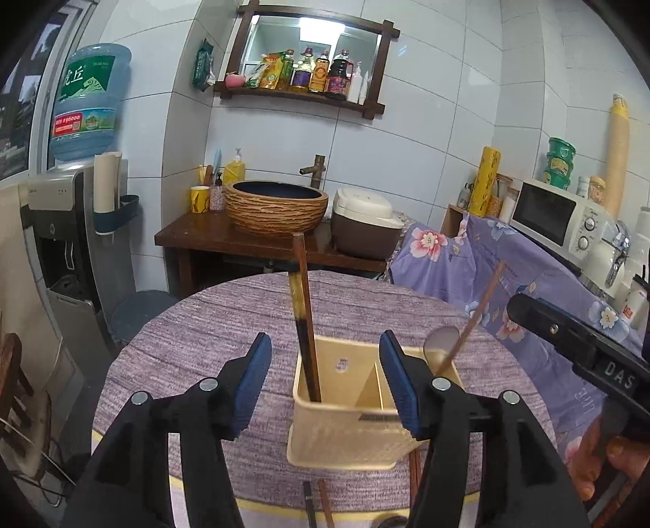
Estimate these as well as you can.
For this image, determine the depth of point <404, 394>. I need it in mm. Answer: I'd say 83 mm.
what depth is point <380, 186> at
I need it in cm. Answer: I'd say 115.3 cm.
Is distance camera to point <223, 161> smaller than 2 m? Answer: Yes.
